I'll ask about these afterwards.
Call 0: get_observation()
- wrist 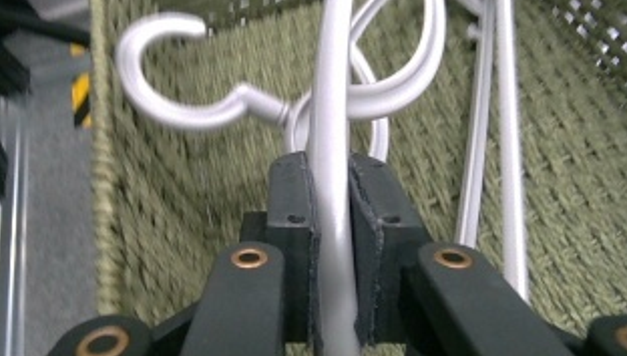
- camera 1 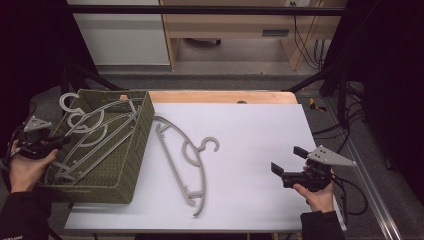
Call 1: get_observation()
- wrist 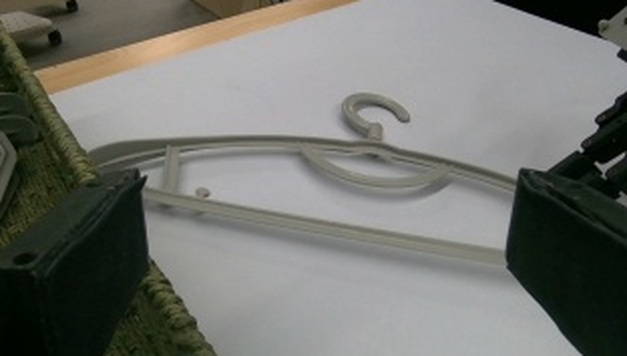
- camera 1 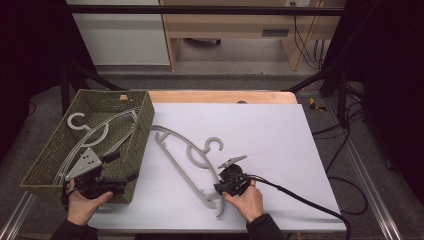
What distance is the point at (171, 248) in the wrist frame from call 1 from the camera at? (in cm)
27.9
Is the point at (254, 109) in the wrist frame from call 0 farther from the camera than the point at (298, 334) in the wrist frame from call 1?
no
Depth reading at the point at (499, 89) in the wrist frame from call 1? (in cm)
46.2
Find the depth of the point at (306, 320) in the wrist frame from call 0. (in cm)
8.2
